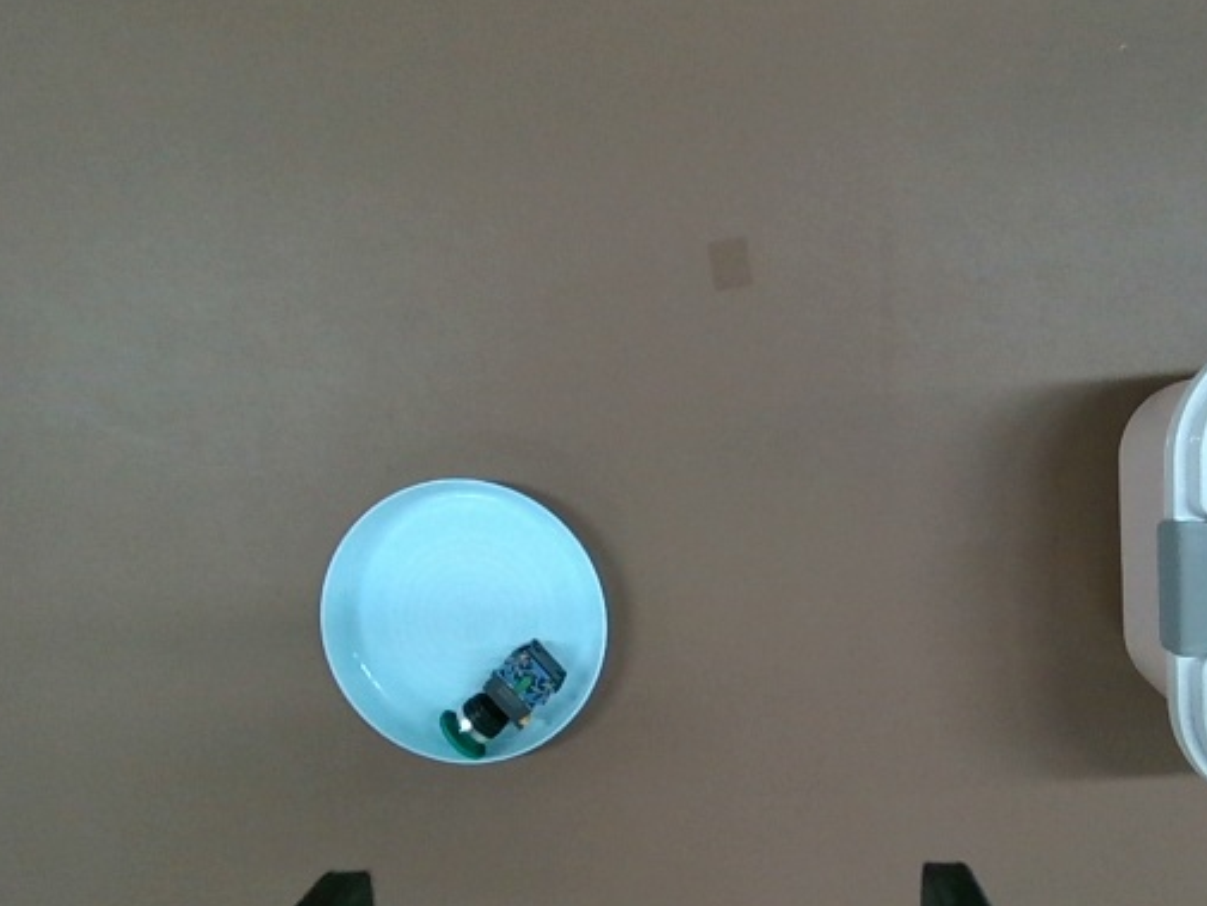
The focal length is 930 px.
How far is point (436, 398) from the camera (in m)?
0.592
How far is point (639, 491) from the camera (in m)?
0.593
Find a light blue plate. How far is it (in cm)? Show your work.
Location: (457, 572)
Opposite edges: (360, 518), (565, 723)
Apparent size = √((565 − 360)² + (723 − 518)²) = 290 px
True size ≈ 18.5 cm
Distance = focal length × true size ÷ apparent size = 930 × 18.5 ÷ 290 = 59.3 cm
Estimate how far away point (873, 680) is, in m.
0.601
